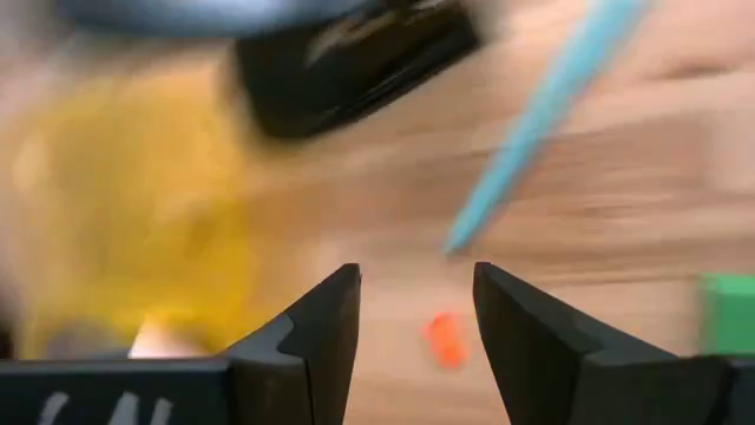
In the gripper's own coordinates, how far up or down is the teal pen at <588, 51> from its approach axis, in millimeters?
64 millimeters up
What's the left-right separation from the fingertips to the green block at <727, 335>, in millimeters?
124 millimeters right
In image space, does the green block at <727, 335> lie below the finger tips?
yes
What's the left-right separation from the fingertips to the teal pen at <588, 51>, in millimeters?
81 millimeters right
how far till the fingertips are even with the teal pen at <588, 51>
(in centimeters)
9.0 centimeters
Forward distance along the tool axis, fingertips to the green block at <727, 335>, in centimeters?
2.6 centimeters
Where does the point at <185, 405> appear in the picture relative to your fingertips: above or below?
below
